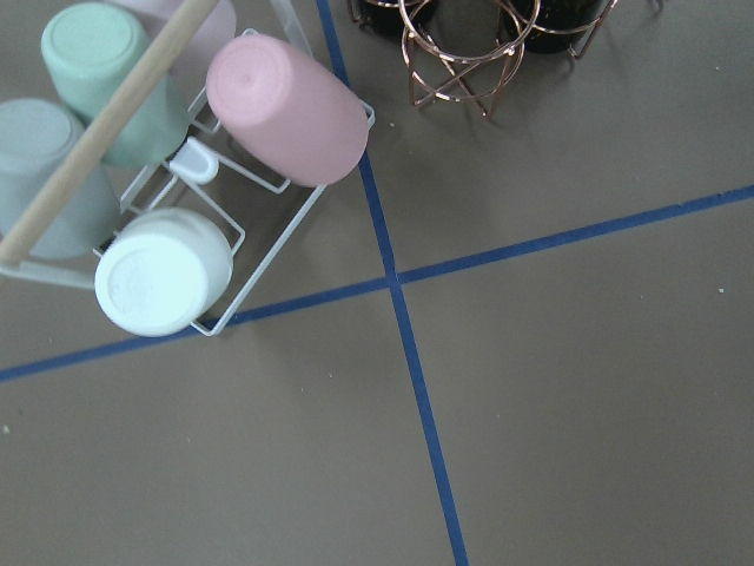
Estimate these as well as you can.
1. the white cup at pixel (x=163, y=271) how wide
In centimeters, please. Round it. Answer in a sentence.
The real width of the white cup at pixel (x=163, y=271) is roughly 6 centimeters.
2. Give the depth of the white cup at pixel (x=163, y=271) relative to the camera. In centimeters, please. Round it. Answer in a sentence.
The white cup at pixel (x=163, y=271) has a depth from the camera of 29 centimeters.
